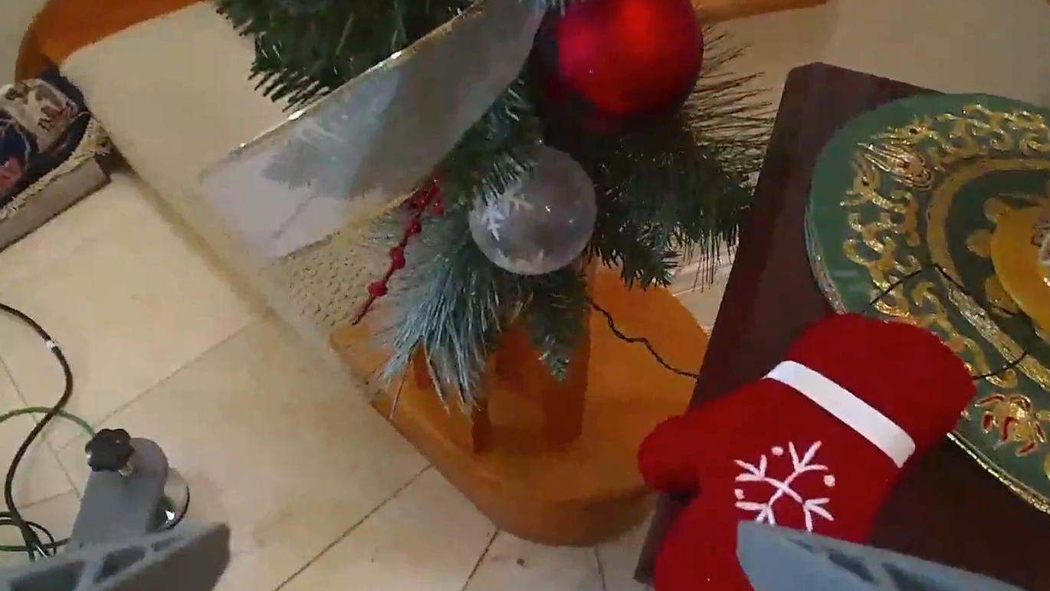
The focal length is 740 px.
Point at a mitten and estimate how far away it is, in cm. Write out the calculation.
Position in the image: (806, 448)
Edges: (709, 403), (868, 533)
Size in the image = sqrt((868 - 709)^2 + (533 - 403)^2) = 205 px
True size: about 6.1 cm
Depth = focal length * true size / size in the image = 740 * 6.1 / 205 = 22.0 cm
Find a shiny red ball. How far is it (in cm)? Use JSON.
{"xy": [622, 46], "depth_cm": 32.2}
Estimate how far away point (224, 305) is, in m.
1.24
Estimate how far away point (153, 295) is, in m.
1.26
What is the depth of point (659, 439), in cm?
23.7
